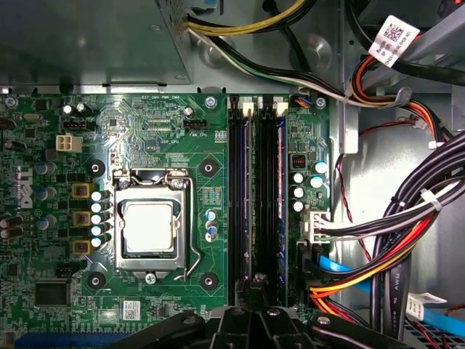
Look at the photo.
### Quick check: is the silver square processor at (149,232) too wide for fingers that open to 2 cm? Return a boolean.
true

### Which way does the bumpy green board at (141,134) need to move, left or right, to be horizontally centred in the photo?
right

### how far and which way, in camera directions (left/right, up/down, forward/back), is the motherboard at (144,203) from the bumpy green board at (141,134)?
right by 0.4 cm, down by 4.5 cm and back by 0.5 cm

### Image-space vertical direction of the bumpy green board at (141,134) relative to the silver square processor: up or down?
up

